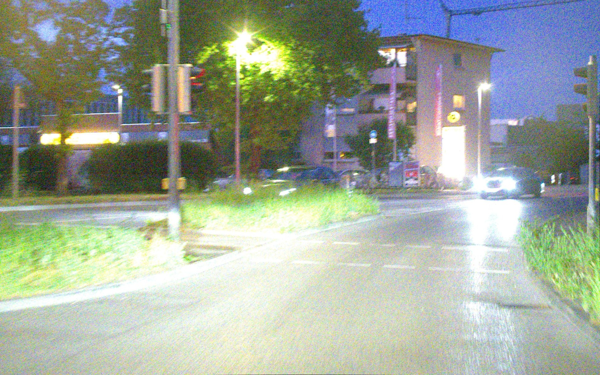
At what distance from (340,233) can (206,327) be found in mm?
12153

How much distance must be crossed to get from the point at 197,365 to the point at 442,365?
1.86 m

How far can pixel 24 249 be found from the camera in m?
11.7

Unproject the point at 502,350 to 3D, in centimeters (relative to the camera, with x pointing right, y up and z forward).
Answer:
(170, -138, 890)

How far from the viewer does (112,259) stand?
40.7 ft

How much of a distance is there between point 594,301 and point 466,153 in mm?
52237

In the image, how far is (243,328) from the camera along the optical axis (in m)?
9.63

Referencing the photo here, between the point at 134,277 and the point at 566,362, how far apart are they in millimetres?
5642

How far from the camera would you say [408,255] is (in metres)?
17.2

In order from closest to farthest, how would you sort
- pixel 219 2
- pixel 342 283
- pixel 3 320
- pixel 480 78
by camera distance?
pixel 3 320
pixel 342 283
pixel 219 2
pixel 480 78

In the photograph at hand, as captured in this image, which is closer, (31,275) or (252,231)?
(31,275)

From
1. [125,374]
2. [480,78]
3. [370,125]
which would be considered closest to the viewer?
[125,374]

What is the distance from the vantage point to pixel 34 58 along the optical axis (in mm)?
32687

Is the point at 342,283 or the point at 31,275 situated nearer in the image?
the point at 31,275

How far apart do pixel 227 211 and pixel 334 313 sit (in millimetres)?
11181

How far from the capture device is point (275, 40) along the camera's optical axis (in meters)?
41.4

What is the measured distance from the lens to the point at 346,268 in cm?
1494

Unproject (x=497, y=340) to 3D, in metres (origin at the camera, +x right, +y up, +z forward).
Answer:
(1.76, -1.37, 9.43)

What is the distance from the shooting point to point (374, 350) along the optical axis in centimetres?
868

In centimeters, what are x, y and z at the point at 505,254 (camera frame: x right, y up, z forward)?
(352, -119, 1814)

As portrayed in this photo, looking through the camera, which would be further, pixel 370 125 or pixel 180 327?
pixel 370 125

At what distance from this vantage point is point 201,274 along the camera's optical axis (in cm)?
1382

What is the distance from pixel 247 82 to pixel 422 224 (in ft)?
57.3
